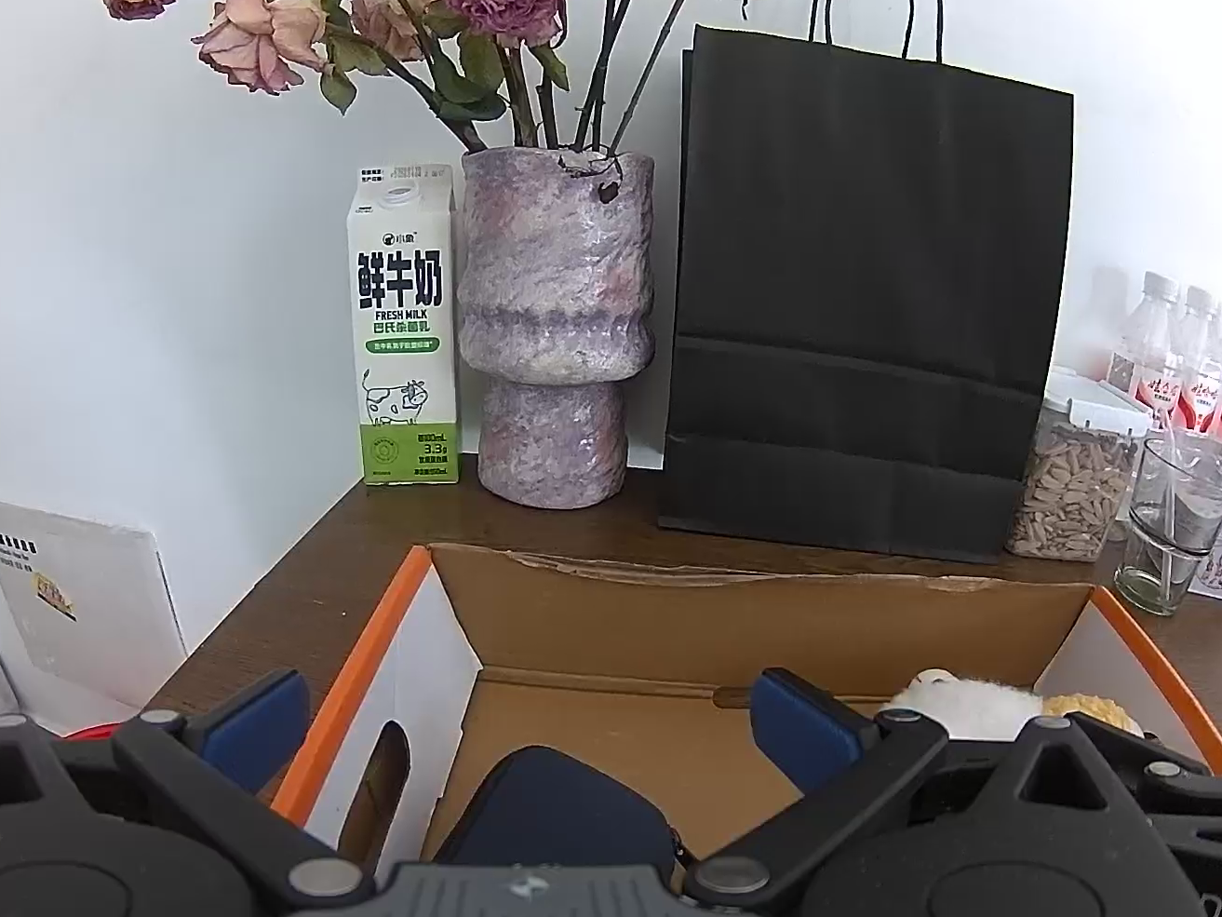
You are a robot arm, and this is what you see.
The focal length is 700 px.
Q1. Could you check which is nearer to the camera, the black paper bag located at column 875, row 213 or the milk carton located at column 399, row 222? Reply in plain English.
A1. The black paper bag is closest.

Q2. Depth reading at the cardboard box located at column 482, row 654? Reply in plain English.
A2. The cardboard box located at column 482, row 654 sits about 31.2 centimetres away.

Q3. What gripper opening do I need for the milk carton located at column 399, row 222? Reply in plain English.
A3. It's about 7.0 centimetres across.

